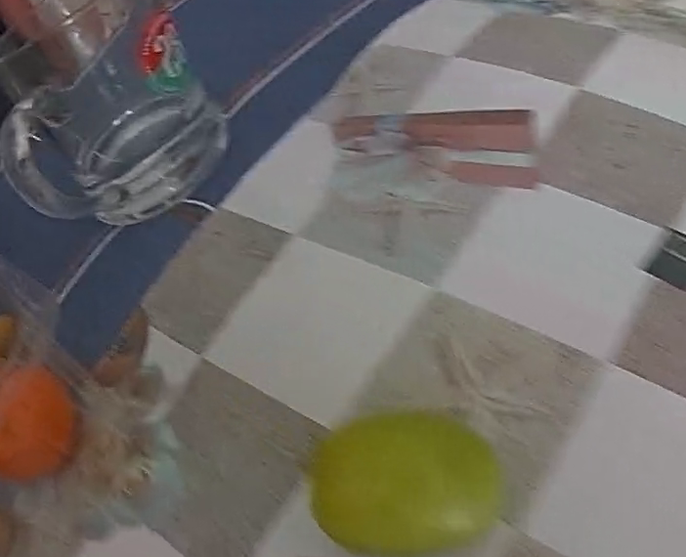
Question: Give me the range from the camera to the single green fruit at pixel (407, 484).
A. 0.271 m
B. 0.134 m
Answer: B. 0.134 m

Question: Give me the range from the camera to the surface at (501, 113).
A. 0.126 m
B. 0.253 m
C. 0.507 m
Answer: B. 0.253 m

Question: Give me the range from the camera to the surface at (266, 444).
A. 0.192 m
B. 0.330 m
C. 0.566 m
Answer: A. 0.192 m

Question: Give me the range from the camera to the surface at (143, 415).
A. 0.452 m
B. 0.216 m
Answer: B. 0.216 m

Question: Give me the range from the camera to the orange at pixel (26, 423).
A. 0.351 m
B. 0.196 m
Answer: B. 0.196 m

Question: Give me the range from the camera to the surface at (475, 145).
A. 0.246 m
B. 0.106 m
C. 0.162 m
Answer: A. 0.246 m

